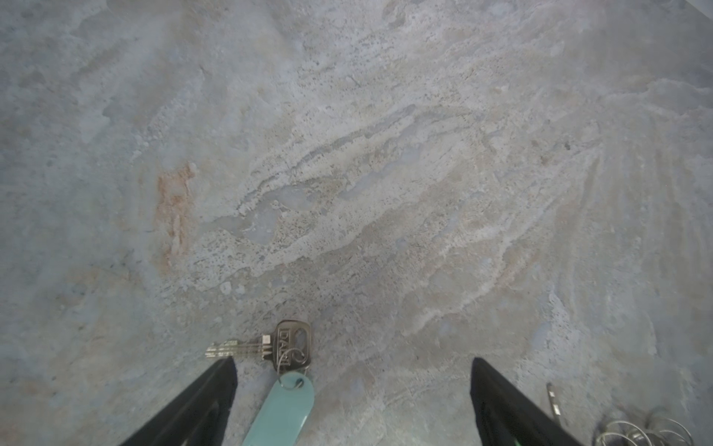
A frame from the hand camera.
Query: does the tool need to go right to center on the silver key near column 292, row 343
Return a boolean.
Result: false
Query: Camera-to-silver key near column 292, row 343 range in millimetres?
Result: 132mm
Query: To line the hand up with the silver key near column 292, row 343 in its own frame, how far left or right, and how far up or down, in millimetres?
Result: 31mm to the left, then 23mm down
